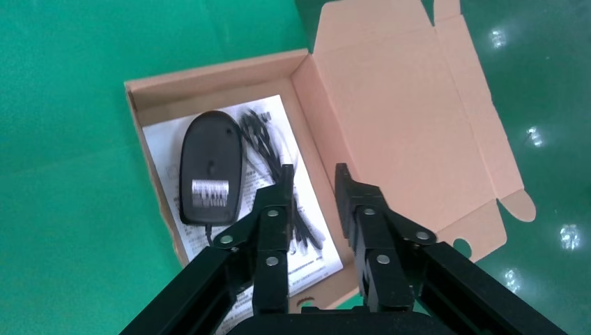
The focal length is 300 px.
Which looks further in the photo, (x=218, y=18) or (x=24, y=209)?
(x=218, y=18)

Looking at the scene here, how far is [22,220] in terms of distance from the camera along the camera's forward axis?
9.50 inches

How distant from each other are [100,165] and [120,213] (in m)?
0.047

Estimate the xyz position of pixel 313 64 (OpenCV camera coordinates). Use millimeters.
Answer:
(16, -108, 310)

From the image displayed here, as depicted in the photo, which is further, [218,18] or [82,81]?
[218,18]

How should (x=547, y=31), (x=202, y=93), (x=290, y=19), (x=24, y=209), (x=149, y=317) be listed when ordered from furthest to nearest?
(x=547, y=31), (x=290, y=19), (x=202, y=93), (x=24, y=209), (x=149, y=317)

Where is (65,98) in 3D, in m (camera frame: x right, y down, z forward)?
(-0.205, -0.064, 0.266)

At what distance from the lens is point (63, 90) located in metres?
0.266

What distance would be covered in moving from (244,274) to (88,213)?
0.749ft

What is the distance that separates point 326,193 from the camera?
35.1 cm

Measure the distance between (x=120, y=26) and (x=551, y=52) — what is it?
0.666 meters

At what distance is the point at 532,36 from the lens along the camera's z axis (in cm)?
52.0

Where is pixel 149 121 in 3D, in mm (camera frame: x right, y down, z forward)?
(-142, -47, 291)

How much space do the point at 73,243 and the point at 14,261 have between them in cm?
3.8

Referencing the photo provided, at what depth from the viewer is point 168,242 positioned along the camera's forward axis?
0.283 m

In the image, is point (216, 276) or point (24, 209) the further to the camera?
point (24, 209)

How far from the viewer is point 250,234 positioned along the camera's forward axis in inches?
3.98

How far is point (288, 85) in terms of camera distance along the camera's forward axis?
35.2 centimetres

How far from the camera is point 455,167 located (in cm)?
35.4

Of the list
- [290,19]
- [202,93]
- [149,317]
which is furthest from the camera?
[290,19]

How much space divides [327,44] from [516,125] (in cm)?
34.4

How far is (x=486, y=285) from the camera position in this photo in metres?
0.077
